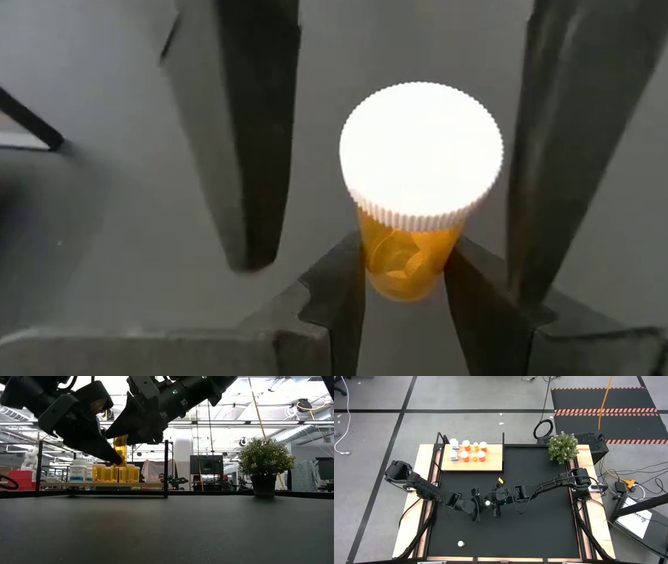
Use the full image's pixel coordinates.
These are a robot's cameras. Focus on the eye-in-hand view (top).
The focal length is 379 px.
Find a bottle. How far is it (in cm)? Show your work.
Pixel: (414, 197)
Edge pixels: (340, 146), (466, 218)
Apparent span = √((466 − 340)² + (218 − 146)²) = 145 px
Physical span ≈ 2.5 cm
Distance = focal length × physical span / apparent span = 379 × 2.5 / 145 = 6.5 cm
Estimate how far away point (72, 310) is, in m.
0.183
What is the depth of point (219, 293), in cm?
18.2
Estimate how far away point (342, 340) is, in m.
0.070
